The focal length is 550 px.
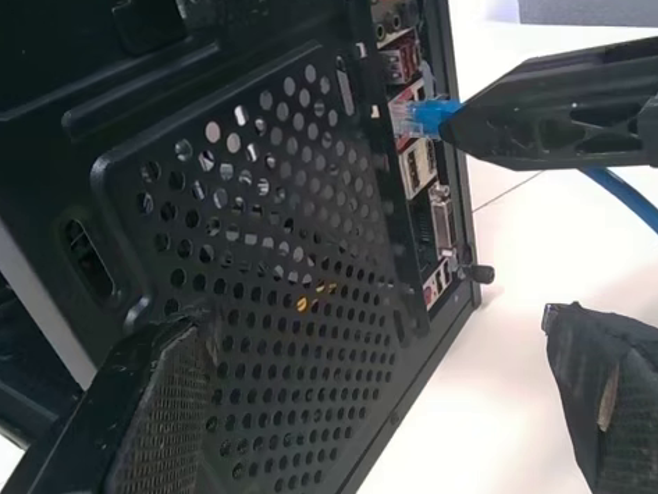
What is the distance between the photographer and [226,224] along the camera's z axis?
5.66 inches

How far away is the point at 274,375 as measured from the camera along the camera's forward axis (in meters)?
0.167

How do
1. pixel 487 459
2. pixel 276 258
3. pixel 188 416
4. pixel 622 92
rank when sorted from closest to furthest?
1. pixel 188 416
2. pixel 622 92
3. pixel 276 258
4. pixel 487 459

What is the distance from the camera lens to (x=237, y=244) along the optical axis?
0.148 m

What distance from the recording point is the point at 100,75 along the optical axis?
0.374 feet

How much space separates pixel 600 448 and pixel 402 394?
160mm

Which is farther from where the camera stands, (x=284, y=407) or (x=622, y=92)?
(x=284, y=407)

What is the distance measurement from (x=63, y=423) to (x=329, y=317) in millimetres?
125

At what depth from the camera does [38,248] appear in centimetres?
10.7

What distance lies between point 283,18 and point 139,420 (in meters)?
0.122

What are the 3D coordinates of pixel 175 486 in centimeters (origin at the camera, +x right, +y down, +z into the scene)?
(-2.2, 3.5, 7.8)

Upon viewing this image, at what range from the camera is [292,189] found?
0.539 ft

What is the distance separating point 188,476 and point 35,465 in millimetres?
29

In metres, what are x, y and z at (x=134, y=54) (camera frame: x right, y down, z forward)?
(-0.041, -0.041, 0.119)

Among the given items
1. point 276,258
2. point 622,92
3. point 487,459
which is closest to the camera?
point 622,92

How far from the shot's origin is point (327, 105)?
0.568 feet

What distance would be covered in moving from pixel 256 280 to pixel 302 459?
2.69 inches

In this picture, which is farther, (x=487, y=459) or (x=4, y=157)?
(x=487, y=459)

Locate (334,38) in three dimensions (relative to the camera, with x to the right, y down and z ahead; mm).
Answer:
(2, -64, 173)

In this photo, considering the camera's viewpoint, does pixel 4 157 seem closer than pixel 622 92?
Yes

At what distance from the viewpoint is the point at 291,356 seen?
0.172 metres

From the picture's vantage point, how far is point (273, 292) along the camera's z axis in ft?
0.536
